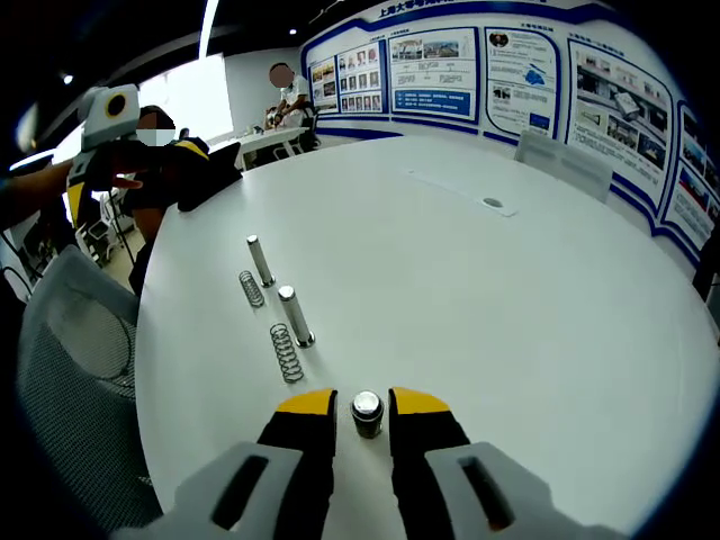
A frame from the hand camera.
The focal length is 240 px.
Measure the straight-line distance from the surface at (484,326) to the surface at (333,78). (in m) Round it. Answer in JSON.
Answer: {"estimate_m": 4.1}
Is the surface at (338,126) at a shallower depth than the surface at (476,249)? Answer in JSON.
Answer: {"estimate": false}
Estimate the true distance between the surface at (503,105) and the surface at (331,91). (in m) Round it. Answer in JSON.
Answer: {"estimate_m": 2.8}
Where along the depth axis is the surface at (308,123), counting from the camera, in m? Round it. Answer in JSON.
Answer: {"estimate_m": 2.2}
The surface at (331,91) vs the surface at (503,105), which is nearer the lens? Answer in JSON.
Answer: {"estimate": "surface at (503,105)"}
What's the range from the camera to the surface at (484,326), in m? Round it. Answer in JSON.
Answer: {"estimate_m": 0.2}
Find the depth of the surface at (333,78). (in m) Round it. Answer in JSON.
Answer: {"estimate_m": 2.7}
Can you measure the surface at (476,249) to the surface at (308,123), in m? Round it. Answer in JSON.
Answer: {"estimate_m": 2.6}
